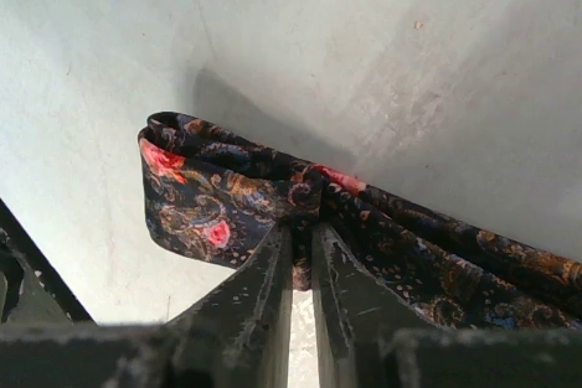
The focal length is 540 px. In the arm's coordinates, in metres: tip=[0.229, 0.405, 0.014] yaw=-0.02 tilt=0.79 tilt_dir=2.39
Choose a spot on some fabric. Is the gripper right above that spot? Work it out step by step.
Fabric: at (227, 187)
Spot straight below the gripper: (300, 233)
Error right in the picture ≈ -0.014 m
Error up in the picture ≈ 0.015 m
Picture right, in the arm's axes = (cos(yaw), sin(yaw)) = (cos(-0.02), sin(-0.02)) = (1.000, -0.020)
Picture up, in the arm's axes = (-sin(yaw), cos(yaw)) = (0.020, 1.000)
Move = error right × picture right + error up × picture up = -0.014 × (1.000, -0.020) + 0.015 × (0.020, 1.000) = (-0.014, 0.015) m
New position = tip + move = (0.229, 0.405) + (-0.014, 0.015) = (0.215, 0.420) m
Length of the move = √((-0.014)² + 0.015²) = 0.021 m
Lined up (within 0.02 m)? 0.021 ≥ 0.02, so no
